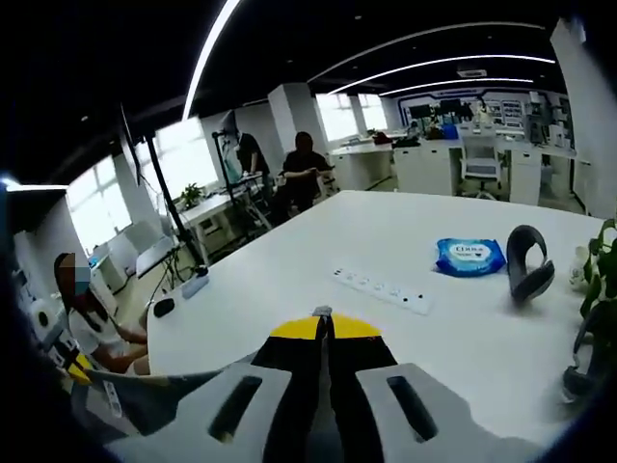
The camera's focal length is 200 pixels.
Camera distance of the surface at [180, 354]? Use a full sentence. Seen from the camera, the surface at [180, 354] lies at a depth of 339 mm.
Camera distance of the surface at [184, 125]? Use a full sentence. Seen from the camera, the surface at [184, 125] lies at a depth of 3375 mm.
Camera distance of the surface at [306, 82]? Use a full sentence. Seen from the camera, the surface at [306, 82] lies at a depth of 3865 mm.
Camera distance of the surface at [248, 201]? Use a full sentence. Seen from the camera, the surface at [248, 201] lies at a depth of 2259 mm.
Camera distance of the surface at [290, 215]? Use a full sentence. Seen from the camera, the surface at [290, 215] lies at a depth of 2309 mm.
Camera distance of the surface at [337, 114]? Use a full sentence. Seen from the camera, the surface at [337, 114] lies at a depth of 5124 mm.
